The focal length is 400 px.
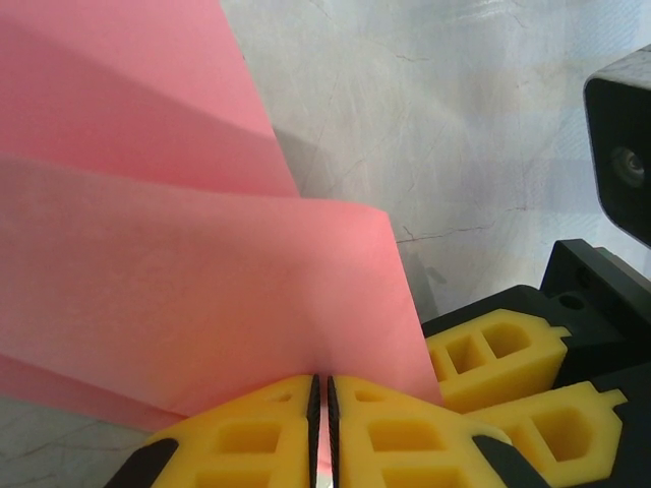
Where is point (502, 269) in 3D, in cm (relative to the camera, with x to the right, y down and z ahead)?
(8.6, 1.2, 18.6)

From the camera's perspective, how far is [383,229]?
0.308ft

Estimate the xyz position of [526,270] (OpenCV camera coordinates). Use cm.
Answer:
(10.8, 1.3, 20.8)

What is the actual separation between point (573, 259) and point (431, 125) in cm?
6.1

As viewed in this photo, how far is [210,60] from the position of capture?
0.236 feet

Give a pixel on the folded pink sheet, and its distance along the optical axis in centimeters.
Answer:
(203,275), 6.8 centimeters

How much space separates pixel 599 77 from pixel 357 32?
0.179ft

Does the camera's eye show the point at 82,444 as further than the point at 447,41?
No

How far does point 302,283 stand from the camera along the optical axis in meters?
0.08

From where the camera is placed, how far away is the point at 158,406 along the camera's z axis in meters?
0.07

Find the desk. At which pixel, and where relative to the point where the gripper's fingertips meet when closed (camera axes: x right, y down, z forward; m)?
(458,122), offset (0.047, -0.078, 0.045)

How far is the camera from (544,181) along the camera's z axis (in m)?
0.21

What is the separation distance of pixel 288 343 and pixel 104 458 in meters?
0.04

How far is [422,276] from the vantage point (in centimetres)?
13.6

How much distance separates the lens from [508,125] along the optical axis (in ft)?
0.55

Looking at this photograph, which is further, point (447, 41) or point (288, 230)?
point (447, 41)

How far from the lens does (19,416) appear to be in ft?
0.20

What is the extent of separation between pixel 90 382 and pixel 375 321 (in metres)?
0.06
